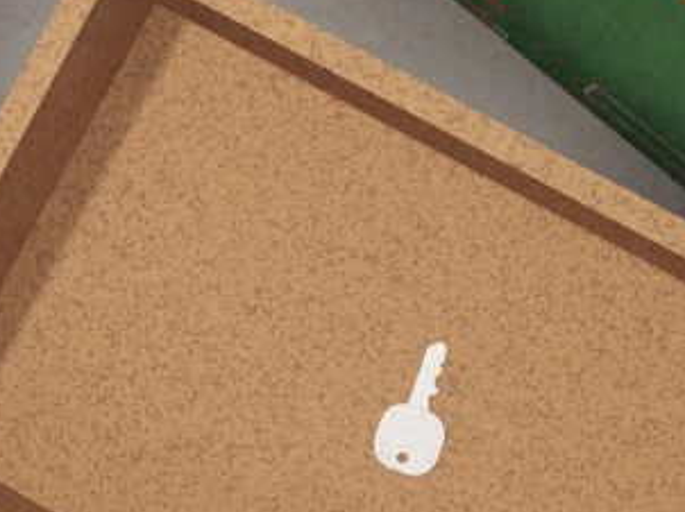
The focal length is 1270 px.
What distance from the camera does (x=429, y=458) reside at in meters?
0.455

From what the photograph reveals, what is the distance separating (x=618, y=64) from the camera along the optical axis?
37.6cm

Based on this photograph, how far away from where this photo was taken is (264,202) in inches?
18.05

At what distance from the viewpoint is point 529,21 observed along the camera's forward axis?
0.407 meters

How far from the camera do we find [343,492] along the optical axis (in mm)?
459

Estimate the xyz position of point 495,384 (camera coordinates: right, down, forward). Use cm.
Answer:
(5.4, 4.5, 45.8)

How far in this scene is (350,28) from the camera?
46.0cm

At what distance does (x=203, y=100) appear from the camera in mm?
458

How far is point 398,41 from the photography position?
18.11 inches
